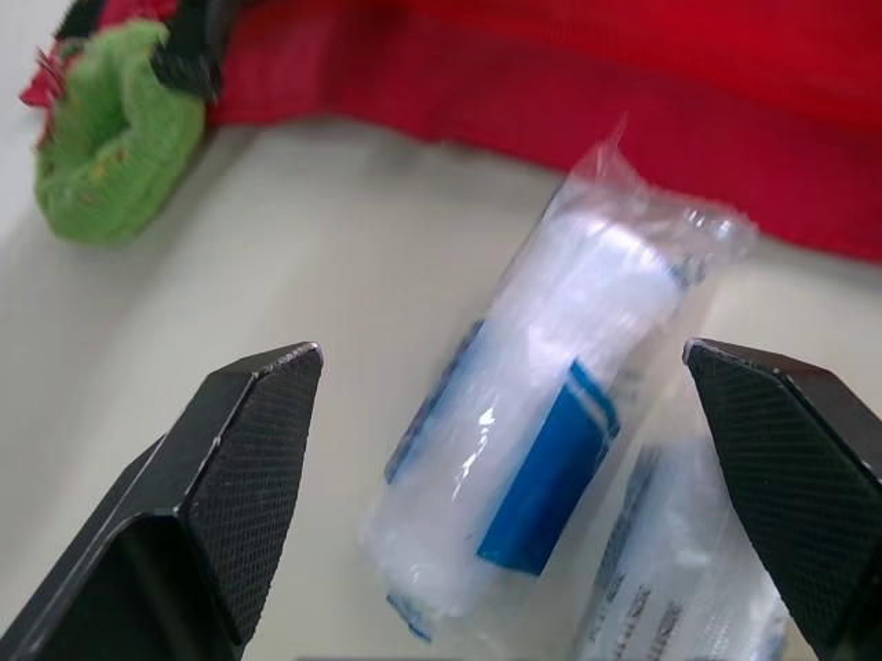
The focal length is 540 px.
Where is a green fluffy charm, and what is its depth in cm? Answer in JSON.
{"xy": [124, 134], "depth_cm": 18.6}
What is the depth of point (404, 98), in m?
0.169
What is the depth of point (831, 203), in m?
0.121
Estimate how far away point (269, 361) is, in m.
0.084
